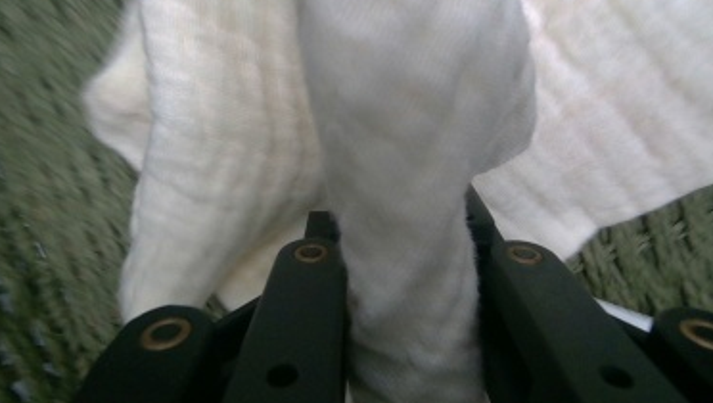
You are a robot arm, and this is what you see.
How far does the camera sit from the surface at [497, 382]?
Approximately 0.073 m.
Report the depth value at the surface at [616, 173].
Depth: 0.115 m.
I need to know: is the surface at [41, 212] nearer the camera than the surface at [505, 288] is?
Nope
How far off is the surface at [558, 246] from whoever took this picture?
About 0.113 m from the camera.
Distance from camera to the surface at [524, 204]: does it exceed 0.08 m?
Yep
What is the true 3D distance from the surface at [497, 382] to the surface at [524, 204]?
The distance is about 0.048 m.
